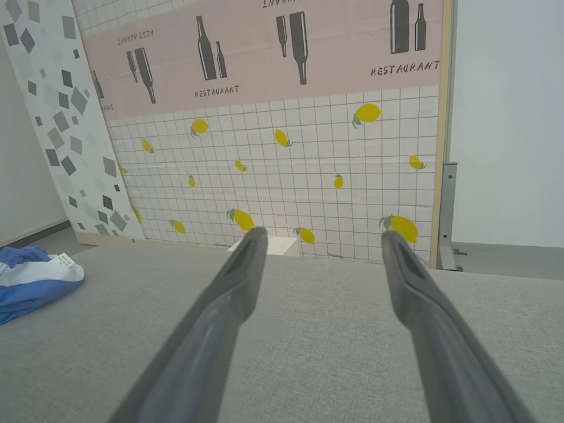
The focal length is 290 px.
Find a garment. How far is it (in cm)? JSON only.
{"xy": [17, 285], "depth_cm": 39.0}
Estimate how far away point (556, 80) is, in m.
0.78
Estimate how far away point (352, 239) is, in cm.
98.4
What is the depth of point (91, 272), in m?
0.50
